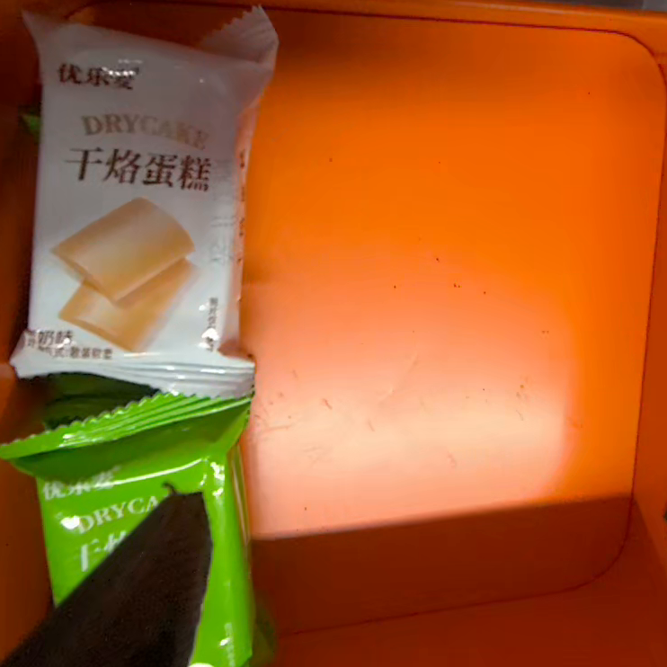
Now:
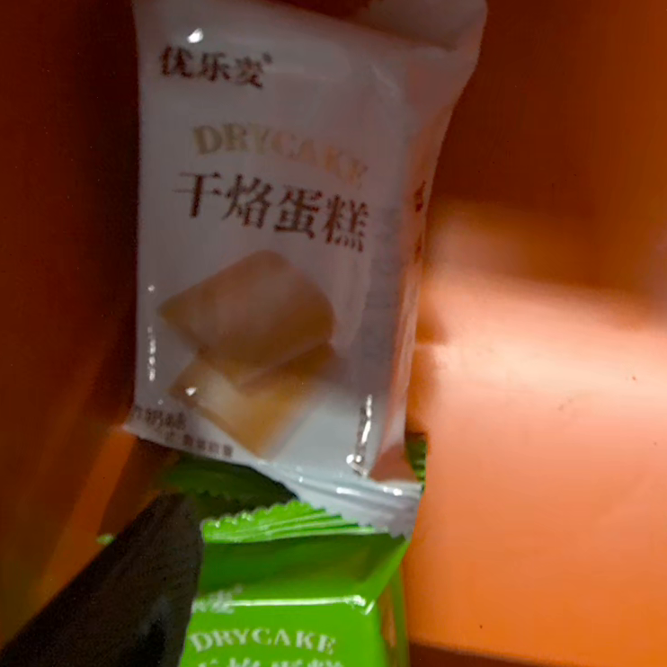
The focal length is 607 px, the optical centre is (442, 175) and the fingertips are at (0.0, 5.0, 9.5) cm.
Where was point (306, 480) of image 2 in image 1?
[169, 367]
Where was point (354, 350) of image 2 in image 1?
[204, 259]
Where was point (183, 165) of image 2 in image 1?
[74, 144]
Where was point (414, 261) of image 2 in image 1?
[242, 199]
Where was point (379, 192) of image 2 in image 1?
[217, 150]
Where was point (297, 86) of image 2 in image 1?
[157, 87]
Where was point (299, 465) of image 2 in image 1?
[164, 353]
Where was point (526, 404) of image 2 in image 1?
[324, 317]
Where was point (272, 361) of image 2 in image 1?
[143, 277]
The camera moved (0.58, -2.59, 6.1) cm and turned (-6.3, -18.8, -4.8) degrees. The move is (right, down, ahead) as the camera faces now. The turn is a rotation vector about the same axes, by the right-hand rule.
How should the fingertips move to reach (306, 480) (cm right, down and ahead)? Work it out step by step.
Same point in image 1: (169, 367)
Lens distortion: small
Without the rotation = (169, 367) rotated by (6.3, 18.8, 4.8) degrees = (378, 269)
Shift in y = 269 - 480 = -211 px
Pixels from centre = 269 - 175 = 94 px
Depth = (focal length · move down - pixels from centre · move ahead) / shift = (607 · (-2.59) - 94 · 6.1) / (-211) = (-1572.13 - 573.4) / (-211) = -2145.53 / (-211) = 10.2 cm
Right of the camera ≈ -2.3 cm
Down from the camera ≈ 4.7 cm
Offset = (right, down, depth) - fingertips = (-2.3, 4.7, 10.2) - (0.0, 5.0, 9.5) = (-2.3, -0.3, 0.7) cm
Between the fingers? maybe
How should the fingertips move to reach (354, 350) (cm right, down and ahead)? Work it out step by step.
Same point in image 1: (204, 259)
Lens distortion: small
Without the rotation = (204, 259) rotated by (6.3, 18.8, 4.8) degrees = (412, 177)
Shift in y = 177 - 350 = -173 px
Pixels from centre = 177 - 175 = 2 px
Depth = (focal length · move down - pixels from centre · move ahead) / shift = (607 · (-2.59) - 2 · 6.1) / (-173) = (-1572.13 - 12.2) / (-173) = -1584.33 / (-173) = 9.2 cm
Right of the camera = (x - centre x) · depth / focal length = (354 - 442) · 9.2 / 607 = -1.3 cm
Down from the camera = (y - centre y) · depth / focal length = (350 - 175) · 9.2 / 607 = 2.7 cm
Offset = (right, down, depth) - fingertips = (-1.3, 2.7, 9.2) - (0.0, 5.0, 9.5) = (-1.3, -2.3, -0.3) cm
Between the fingers? no
